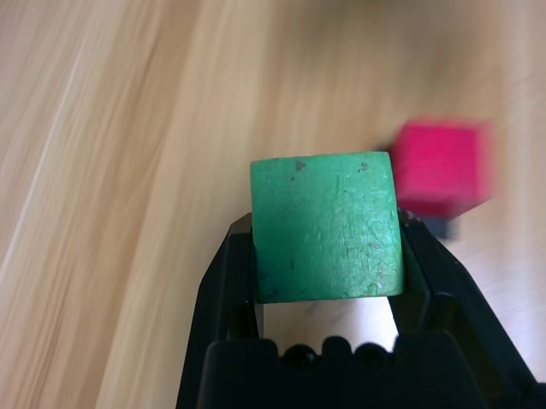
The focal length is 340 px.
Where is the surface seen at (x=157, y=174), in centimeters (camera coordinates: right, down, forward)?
(-7.8, -2.0, 22.8)

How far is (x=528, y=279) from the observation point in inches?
7.39

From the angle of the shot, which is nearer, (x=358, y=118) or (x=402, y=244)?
(x=402, y=244)

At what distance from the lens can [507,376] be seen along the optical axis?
0.063 meters

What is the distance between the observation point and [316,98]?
232 millimetres

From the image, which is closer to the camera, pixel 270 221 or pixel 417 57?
pixel 270 221

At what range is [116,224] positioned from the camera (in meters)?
0.220

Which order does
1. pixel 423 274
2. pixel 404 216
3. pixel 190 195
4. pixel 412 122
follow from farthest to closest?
pixel 190 195 → pixel 412 122 → pixel 404 216 → pixel 423 274

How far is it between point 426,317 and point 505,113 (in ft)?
0.627

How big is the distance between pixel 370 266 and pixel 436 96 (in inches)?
6.87

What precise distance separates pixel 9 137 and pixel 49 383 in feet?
0.571

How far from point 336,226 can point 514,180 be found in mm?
166

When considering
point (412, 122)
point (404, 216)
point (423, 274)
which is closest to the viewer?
point (423, 274)

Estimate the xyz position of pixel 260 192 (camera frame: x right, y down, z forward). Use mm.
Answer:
(-4, -4, 103)

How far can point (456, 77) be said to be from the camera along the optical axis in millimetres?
225

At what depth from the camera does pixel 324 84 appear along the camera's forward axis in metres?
0.235

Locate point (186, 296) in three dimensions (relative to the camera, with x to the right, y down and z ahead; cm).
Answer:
(-5.2, 5.5, 20.2)

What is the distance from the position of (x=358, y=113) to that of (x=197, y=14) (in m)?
0.148

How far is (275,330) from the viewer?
0.192 metres

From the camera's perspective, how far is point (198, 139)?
233 mm

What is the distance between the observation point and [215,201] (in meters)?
0.219

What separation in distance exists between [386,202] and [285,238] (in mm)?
32

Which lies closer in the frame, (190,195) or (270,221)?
(270,221)
